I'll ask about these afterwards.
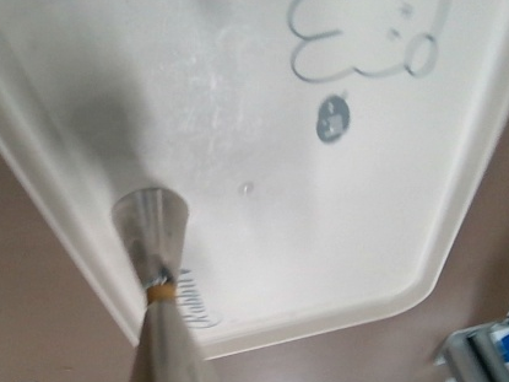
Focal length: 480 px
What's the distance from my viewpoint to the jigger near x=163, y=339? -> 0.181 m
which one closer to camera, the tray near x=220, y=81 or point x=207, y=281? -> The tray near x=220, y=81
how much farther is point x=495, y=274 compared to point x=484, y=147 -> 0.126 m
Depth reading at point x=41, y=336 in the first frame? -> 0.312 m
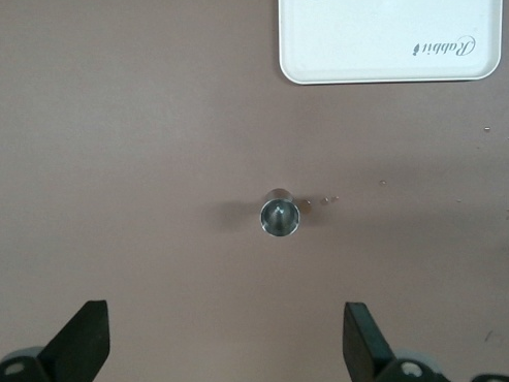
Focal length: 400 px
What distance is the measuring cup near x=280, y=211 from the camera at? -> 0.543 m
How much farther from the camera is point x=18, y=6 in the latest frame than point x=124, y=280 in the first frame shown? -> 0.284 m
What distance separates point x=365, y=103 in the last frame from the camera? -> 0.571 m
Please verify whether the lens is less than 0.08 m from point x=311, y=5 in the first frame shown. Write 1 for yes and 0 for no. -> 0
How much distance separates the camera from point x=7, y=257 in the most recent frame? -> 0.616 m
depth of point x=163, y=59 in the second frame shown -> 0.570 m
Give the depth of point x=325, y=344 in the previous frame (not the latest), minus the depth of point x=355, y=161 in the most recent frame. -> -0.160 m
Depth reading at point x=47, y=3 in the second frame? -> 0.564 m
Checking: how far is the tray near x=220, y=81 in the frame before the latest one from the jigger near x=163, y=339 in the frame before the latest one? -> 0.107 m
